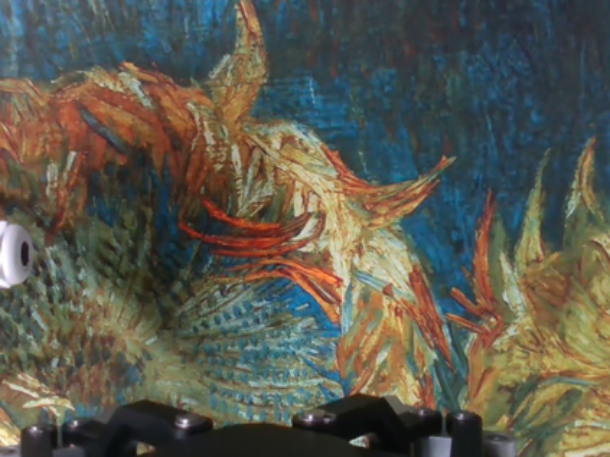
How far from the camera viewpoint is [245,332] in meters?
0.426

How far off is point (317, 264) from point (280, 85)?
0.120 m

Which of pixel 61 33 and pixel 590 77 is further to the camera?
pixel 590 77

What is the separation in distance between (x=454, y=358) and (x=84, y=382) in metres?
0.243

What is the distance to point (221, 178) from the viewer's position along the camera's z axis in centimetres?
42.5

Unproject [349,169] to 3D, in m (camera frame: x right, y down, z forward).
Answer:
(0.029, -0.039, 0.432)

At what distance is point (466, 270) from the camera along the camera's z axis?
17.26 inches

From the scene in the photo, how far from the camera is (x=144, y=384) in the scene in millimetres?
420

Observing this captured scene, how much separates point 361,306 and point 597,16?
9.72 inches

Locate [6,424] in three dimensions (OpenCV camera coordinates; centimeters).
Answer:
(-19.3, 12.7, 41.4)

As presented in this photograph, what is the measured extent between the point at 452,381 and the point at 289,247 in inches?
5.47

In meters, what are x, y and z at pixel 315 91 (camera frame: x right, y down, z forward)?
(0.007, -0.090, 0.429)

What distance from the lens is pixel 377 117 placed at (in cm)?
43.3

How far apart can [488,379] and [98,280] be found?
264mm

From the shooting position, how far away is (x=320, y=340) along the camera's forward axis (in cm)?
43.0

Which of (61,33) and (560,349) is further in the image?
(560,349)

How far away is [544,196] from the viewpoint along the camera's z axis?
0.443 meters

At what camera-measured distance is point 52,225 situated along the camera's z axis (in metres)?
0.414

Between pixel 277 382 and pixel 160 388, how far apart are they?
76 mm

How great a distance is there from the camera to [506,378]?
44.2 centimetres
